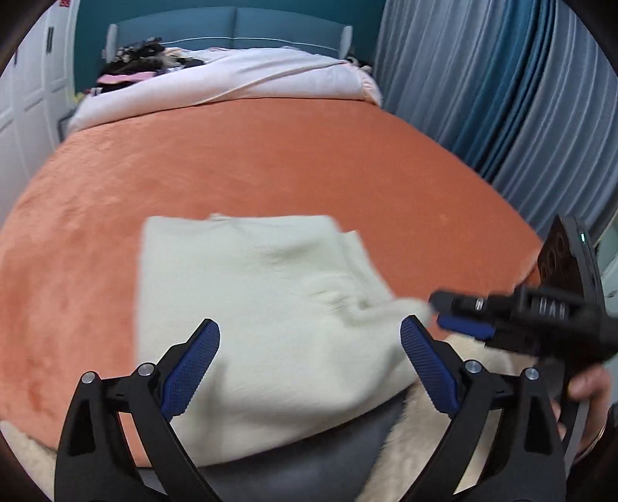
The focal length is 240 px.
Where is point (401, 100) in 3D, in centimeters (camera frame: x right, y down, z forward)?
(79.4, -128.4, 163.8)

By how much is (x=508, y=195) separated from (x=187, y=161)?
1.57m

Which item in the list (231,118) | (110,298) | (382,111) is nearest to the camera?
(110,298)

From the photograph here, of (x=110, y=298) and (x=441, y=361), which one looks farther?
(x=110, y=298)

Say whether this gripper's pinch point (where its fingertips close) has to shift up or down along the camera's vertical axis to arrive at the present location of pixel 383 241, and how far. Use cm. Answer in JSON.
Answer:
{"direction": "up", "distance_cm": 4.6}

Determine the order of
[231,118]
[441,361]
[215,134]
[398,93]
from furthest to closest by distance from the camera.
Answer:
[398,93]
[231,118]
[215,134]
[441,361]

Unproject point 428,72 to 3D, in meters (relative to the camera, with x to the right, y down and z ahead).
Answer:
(0.921, -1.369, 1.271)

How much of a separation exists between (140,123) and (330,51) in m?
1.70

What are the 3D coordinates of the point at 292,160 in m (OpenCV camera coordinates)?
(-0.039, -0.198, 0.504)

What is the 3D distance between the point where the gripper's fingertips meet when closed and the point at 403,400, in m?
0.17

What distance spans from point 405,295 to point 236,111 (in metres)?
0.82

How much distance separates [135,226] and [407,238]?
17.75 inches

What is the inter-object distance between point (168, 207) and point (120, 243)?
100mm

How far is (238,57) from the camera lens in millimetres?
837

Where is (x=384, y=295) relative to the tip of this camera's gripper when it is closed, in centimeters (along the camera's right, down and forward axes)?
(8.6, 1.9, 13.0)

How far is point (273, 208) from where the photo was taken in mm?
372

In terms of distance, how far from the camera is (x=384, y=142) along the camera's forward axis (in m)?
0.77

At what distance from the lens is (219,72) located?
747 millimetres

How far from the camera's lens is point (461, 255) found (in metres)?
0.39

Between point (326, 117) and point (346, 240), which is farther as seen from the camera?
point (326, 117)

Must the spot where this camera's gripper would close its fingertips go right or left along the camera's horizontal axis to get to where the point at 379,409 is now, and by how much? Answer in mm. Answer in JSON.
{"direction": "right", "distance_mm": 69}

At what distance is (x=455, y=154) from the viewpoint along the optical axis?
4.431 feet

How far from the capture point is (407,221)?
0.43m

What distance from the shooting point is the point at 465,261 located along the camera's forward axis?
385mm

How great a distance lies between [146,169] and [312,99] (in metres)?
1.00

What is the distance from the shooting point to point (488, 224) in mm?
533

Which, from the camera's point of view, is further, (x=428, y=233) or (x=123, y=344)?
(x=428, y=233)
